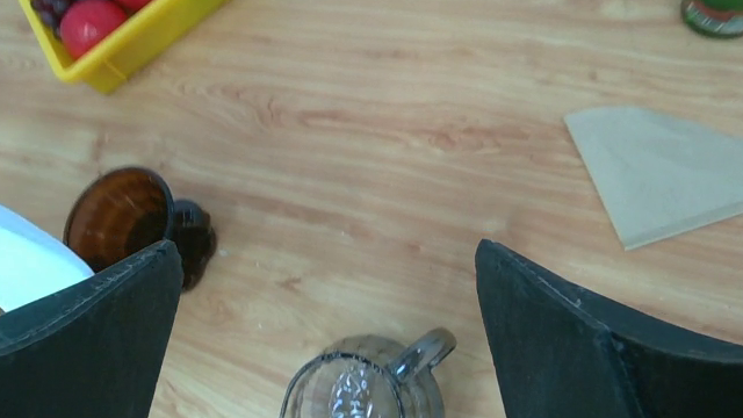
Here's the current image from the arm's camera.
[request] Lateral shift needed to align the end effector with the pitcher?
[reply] Right 2.6 centimeters
